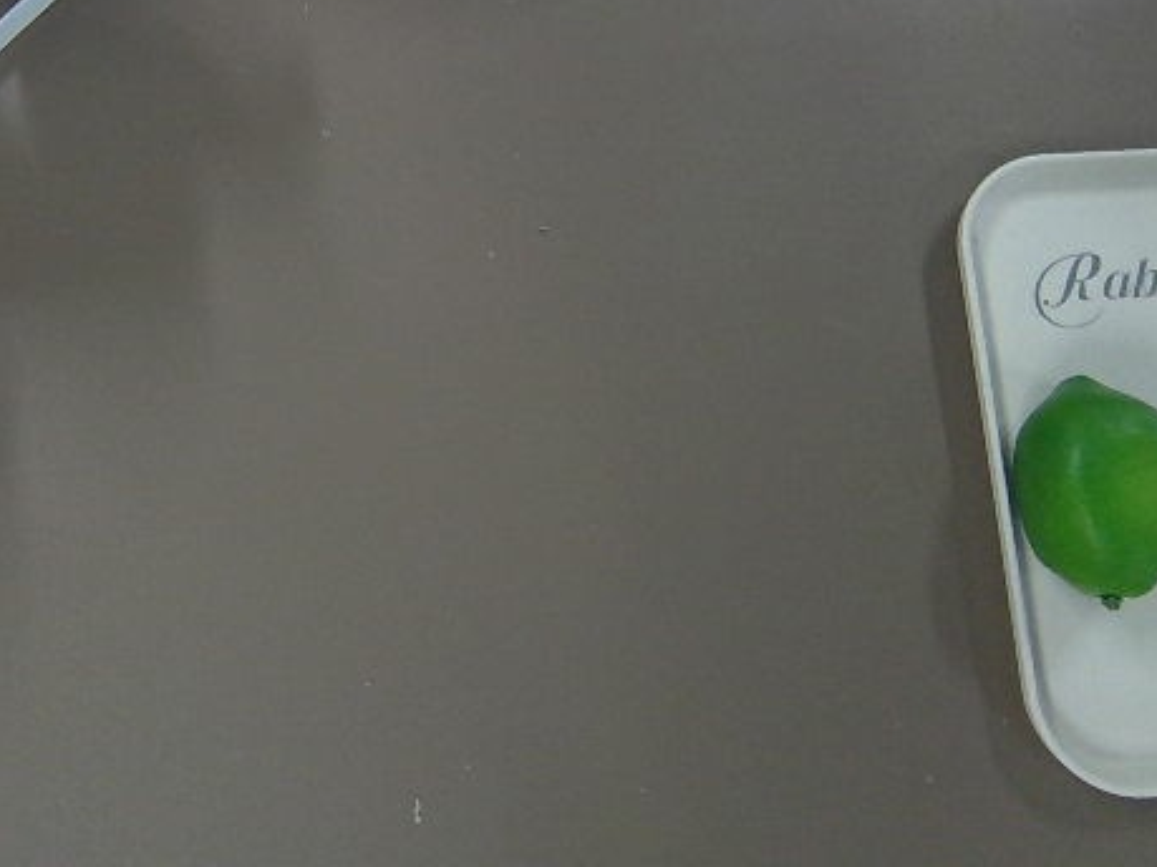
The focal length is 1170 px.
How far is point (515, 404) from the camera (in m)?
0.419
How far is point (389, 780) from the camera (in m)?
0.394
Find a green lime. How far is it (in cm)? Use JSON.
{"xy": [1102, 492], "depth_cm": 37.3}
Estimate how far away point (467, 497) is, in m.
0.413
